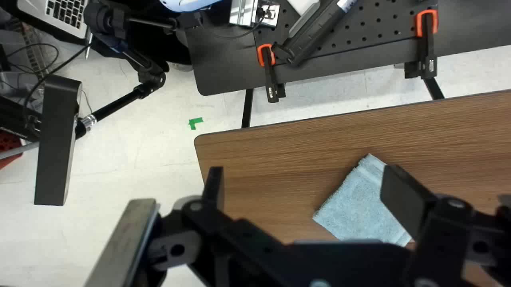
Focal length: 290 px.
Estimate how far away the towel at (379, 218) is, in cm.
58.7
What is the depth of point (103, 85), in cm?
159.2
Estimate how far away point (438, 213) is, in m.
0.11
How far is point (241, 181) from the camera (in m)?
0.66
